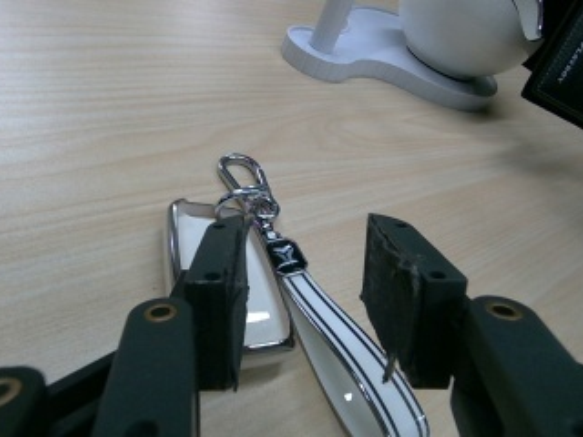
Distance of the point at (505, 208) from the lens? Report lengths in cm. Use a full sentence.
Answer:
The point at (505, 208) is at a depth of 27.4 cm.
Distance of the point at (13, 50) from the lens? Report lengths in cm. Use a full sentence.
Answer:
The point at (13, 50) is at a depth of 19.9 cm.
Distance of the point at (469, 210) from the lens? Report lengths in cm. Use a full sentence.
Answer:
The point at (469, 210) is at a depth of 25.6 cm.
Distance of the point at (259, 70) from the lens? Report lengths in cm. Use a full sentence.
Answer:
The point at (259, 70) is at a depth of 28.0 cm.
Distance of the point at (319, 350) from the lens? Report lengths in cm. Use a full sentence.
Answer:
The point at (319, 350) is at a depth of 14.0 cm.
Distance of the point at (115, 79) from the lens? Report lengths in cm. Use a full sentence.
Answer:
The point at (115, 79) is at a depth of 21.5 cm.
